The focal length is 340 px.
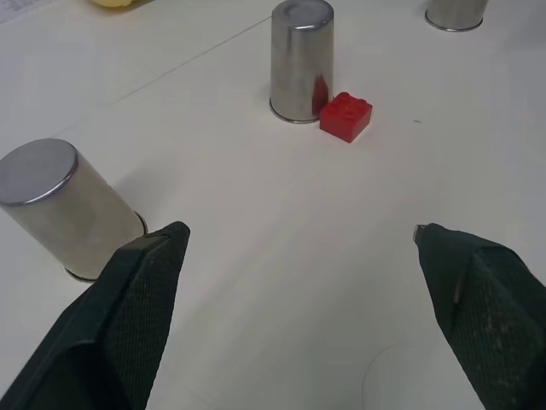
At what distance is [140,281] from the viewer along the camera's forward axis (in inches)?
2.68

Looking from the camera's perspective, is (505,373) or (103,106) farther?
(103,106)

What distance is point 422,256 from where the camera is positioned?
97 millimetres

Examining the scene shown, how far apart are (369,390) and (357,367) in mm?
12

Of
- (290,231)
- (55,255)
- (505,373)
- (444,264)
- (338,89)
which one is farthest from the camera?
(338,89)

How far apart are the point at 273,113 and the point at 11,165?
200 millimetres

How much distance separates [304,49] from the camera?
0.24m

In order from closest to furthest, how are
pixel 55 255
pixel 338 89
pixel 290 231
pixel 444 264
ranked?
pixel 444 264 < pixel 55 255 < pixel 290 231 < pixel 338 89

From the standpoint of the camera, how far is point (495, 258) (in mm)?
69

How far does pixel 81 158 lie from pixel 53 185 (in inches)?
0.86

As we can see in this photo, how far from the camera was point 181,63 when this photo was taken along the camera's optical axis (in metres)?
0.36

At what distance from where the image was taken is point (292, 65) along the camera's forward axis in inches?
9.90

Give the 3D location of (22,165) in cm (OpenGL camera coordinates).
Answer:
(-12.2, 2.0, -16.2)

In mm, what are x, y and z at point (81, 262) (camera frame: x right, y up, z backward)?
(-115, -34, -200)

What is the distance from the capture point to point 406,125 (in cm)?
27.9

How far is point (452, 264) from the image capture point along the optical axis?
3.10 inches

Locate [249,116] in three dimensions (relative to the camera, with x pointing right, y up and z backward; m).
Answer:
(-0.021, 0.080, -0.303)

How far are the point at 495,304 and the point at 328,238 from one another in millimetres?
162

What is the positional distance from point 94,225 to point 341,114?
19.2 centimetres

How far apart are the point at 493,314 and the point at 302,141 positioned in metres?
0.23

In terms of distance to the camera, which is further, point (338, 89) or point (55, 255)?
point (338, 89)

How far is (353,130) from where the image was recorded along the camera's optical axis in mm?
265
